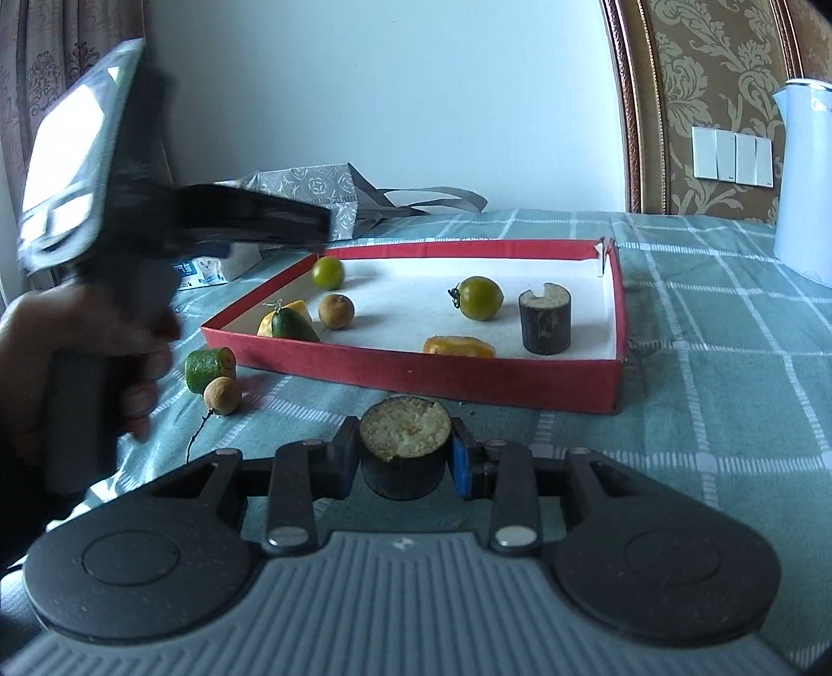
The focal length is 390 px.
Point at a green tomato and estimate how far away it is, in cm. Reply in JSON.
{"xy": [480, 297], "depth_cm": 28.0}
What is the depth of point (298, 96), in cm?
78.8
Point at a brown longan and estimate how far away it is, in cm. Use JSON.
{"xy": [336, 311], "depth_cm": 31.2}
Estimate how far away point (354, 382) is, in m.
0.25
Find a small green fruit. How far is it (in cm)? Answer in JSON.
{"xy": [328, 272], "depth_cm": 38.7}
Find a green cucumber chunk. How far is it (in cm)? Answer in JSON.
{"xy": [208, 369], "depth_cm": 25.6}
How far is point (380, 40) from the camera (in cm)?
65.5
